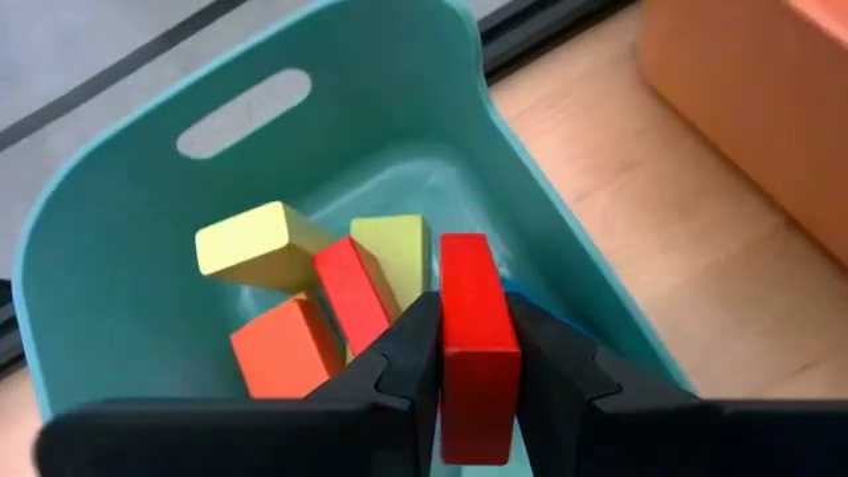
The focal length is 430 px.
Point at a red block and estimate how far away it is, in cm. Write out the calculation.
Location: (481, 350)
Endpoints: (443, 349), (519, 348)
Span in pixels = sqrt((519 - 443)**2 + (349 - 348)**2) = 76 px
Actual span ~ 1.4 cm
Distance from the camera = focal length * actual span / span in pixels = 430 * 1.4 / 76 = 7.9 cm
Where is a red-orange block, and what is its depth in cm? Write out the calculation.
Location: (286, 349)
Endpoints: (243, 375), (330, 330)
Span in pixels = sqrt((330 - 243)**2 + (375 - 330)**2) = 98 px
Actual span ~ 3.3 cm
Distance from the camera = focal length * actual span / span in pixels = 430 * 3.3 / 98 = 14.5 cm
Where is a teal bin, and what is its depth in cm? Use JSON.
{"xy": [395, 143], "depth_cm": 17.9}
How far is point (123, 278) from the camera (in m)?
0.137
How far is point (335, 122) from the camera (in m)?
0.156
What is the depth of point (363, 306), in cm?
13.1
